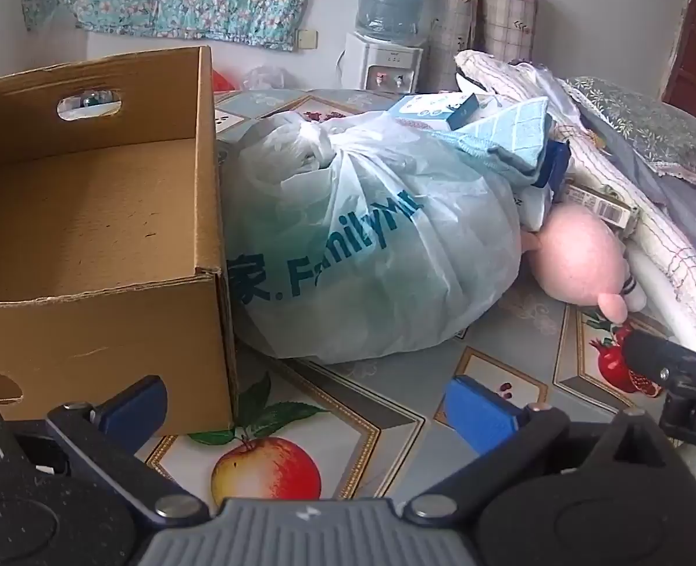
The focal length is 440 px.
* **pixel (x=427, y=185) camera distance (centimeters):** 28.6
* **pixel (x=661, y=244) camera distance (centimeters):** 38.2
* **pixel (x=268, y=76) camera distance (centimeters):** 171.4
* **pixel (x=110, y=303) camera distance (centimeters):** 15.0
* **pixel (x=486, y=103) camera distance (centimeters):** 49.2
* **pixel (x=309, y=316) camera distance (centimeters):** 26.6
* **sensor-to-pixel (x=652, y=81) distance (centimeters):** 210.6
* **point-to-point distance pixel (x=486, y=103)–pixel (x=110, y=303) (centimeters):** 49.2
